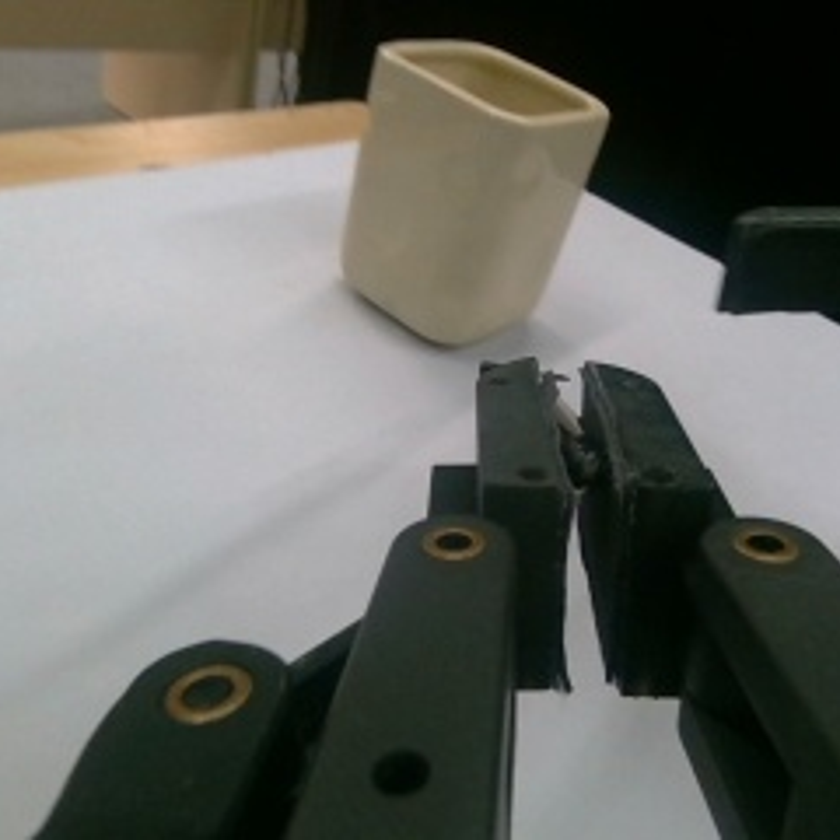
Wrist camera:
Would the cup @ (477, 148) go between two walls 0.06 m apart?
Nope.
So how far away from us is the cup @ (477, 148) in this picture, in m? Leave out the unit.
0.287
